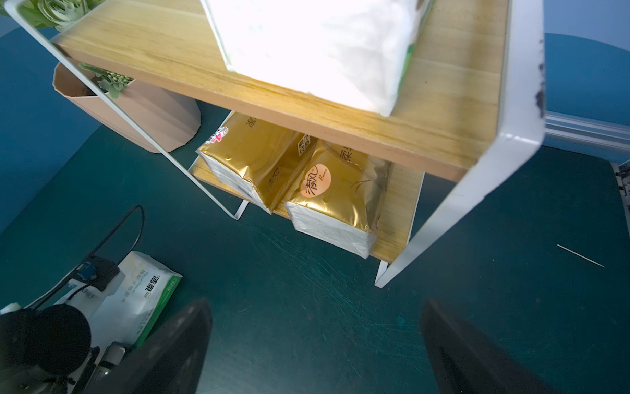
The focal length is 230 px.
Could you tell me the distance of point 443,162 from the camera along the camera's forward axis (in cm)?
9.9

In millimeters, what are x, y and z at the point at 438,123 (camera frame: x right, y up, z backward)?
(57, 32, -107)

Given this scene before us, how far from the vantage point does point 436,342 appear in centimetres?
8.9

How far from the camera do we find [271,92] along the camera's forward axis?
12.3 centimetres

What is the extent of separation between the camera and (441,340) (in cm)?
8.6

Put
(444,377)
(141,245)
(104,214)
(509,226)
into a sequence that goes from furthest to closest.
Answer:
1. (104,214)
2. (141,245)
3. (509,226)
4. (444,377)

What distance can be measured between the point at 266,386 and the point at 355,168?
333 millimetres

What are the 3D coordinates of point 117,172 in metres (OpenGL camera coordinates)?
(-0.459, 0.052, -0.526)

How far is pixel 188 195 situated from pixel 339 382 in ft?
1.390

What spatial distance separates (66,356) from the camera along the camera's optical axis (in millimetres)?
211

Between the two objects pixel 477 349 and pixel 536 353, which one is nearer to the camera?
pixel 477 349

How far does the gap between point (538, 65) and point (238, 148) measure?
216 mm

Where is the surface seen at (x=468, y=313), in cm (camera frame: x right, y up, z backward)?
(23.9, -16.8, -36.9)

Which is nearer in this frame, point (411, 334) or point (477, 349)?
point (477, 349)

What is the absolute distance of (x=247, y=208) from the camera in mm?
470

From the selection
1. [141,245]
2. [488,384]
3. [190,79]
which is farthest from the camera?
[141,245]

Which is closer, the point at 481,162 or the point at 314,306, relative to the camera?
the point at 481,162

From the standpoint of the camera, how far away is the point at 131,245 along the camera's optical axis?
450mm

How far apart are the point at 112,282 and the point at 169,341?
306 millimetres

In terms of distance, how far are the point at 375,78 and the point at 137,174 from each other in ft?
1.993

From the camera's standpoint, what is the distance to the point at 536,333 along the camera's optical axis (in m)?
0.352

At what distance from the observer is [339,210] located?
19.2 cm

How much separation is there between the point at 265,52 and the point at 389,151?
73 millimetres
